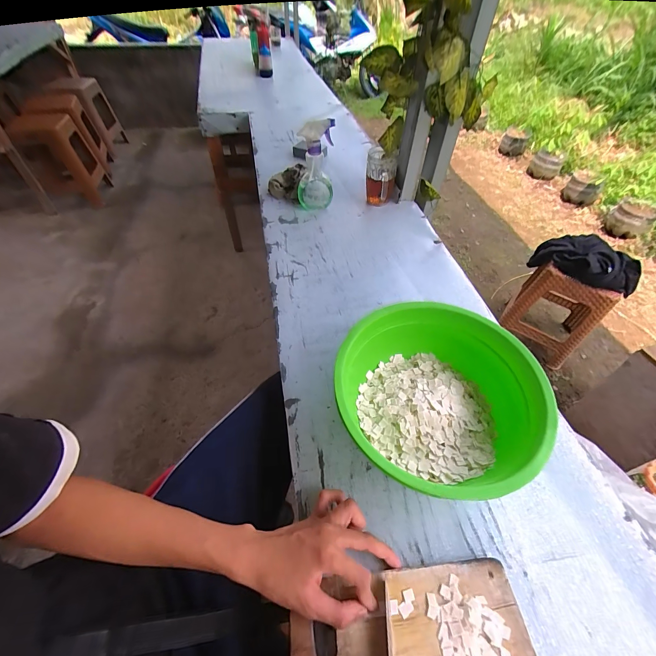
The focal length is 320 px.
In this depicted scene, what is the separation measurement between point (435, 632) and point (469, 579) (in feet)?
0.20

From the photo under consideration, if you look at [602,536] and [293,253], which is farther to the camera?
[293,253]

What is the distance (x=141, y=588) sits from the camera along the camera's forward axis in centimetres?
36.3

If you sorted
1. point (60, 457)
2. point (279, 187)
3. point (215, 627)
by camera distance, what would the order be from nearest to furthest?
1. point (60, 457)
2. point (215, 627)
3. point (279, 187)

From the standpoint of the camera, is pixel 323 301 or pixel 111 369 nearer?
pixel 323 301

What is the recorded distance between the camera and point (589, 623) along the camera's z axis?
1.091 feet

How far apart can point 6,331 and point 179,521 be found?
2.06 m

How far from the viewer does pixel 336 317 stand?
0.60 m

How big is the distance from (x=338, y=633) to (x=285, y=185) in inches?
35.18

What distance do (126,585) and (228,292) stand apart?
143.4 centimetres

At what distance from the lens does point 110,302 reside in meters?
1.65

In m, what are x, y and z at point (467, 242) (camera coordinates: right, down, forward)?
(1.054, -0.646, 2.395)

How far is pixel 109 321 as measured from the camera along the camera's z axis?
1.55 m

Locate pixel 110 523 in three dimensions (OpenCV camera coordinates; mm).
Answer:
(-224, 202, 327)

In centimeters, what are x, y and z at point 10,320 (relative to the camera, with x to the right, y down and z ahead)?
(-173.2, -4.3, 173.4)

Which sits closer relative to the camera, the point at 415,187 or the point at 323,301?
the point at 323,301

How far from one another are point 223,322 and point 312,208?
0.88m

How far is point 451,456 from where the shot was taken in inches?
16.46

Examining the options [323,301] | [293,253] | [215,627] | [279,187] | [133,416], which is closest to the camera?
[215,627]

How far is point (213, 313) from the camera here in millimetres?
1579

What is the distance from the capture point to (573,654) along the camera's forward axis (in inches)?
12.51

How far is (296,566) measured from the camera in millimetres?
322

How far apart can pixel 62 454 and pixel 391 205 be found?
2.783 ft
